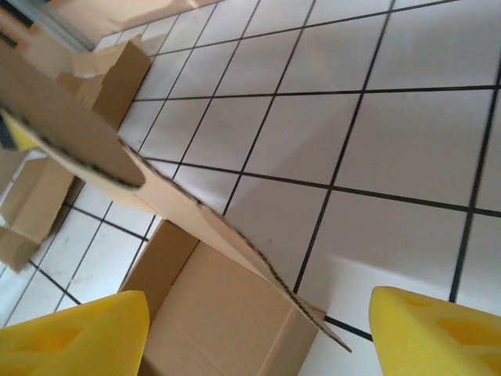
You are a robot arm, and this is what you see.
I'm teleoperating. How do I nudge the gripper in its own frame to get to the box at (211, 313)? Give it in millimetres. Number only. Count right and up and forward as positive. -36, -145, 126
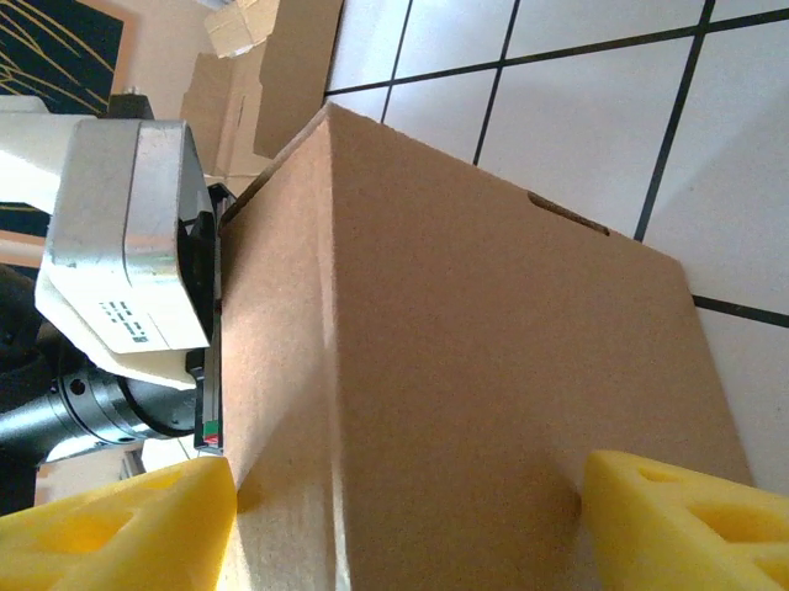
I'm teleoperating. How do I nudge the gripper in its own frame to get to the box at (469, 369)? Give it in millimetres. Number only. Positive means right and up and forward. 12, 21, 7
